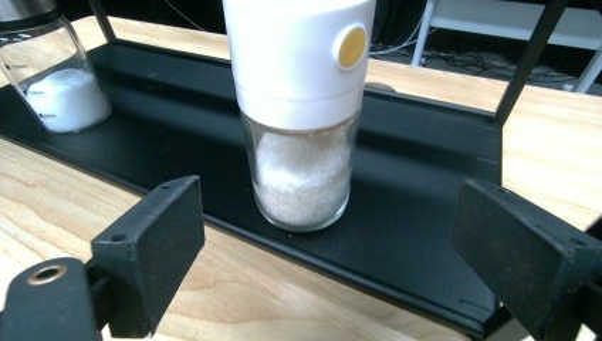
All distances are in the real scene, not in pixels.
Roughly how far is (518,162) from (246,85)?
220mm

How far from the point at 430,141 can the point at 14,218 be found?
0.30 metres

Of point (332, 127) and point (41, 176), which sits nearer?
point (332, 127)

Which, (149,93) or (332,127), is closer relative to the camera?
(332,127)

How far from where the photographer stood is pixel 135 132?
263 millimetres

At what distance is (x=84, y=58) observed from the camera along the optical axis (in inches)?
9.76

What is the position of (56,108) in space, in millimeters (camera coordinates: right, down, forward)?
(-193, -49, 242)

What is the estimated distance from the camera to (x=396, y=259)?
167 mm

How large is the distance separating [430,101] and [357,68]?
6.87 inches

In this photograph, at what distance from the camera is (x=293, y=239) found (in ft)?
0.59

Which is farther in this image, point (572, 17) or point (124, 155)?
point (572, 17)

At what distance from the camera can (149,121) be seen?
0.27 metres

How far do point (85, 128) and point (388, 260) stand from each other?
0.27 meters

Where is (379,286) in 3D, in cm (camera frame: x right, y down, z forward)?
(4.0, 5.9, 15.7)

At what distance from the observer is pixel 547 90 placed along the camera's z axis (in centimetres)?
30.4

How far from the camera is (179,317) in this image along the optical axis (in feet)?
0.51

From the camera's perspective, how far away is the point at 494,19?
4.236ft
